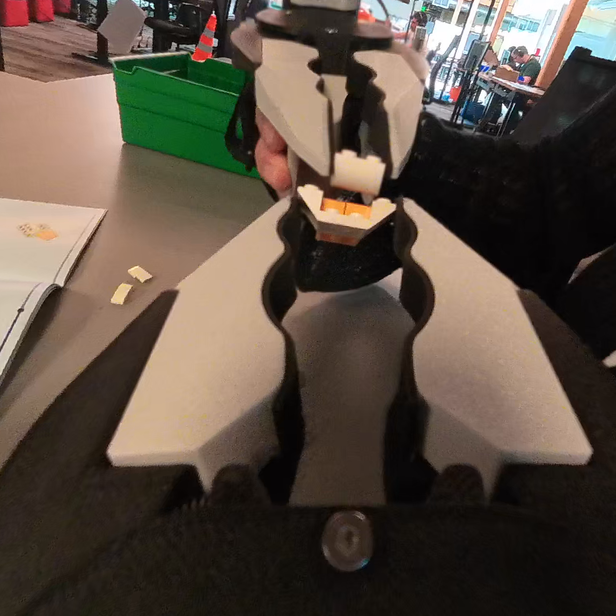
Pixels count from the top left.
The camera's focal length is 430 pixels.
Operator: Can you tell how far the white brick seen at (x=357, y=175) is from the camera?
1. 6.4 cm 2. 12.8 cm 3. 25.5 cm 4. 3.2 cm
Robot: 2
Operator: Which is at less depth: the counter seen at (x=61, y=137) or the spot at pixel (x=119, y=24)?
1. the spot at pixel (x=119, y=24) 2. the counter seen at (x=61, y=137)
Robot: 2
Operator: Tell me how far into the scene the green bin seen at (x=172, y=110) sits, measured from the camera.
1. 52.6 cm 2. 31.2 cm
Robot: 1
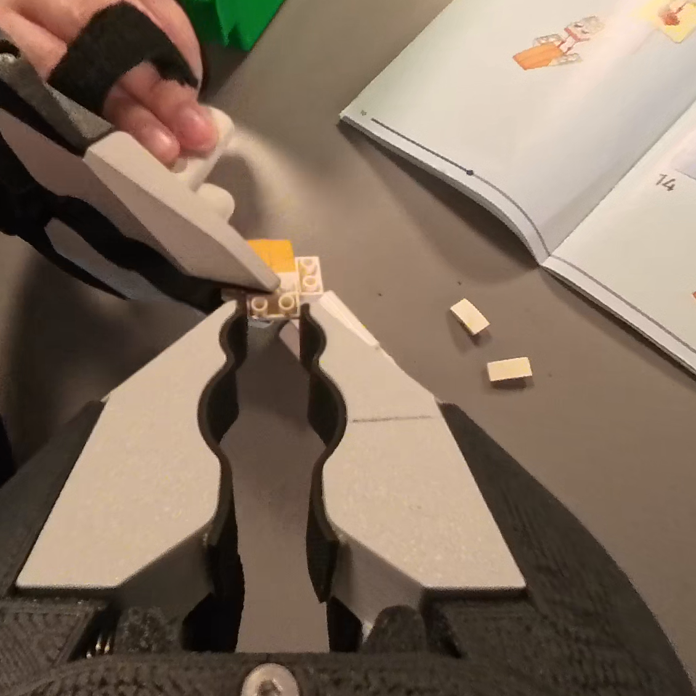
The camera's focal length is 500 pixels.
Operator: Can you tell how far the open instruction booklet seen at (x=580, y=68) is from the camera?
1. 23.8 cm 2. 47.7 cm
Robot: 1
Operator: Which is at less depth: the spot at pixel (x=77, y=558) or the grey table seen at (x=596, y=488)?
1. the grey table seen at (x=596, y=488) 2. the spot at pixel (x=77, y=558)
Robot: 2
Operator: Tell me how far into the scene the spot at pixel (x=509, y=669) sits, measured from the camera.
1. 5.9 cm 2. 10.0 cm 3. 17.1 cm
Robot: 1
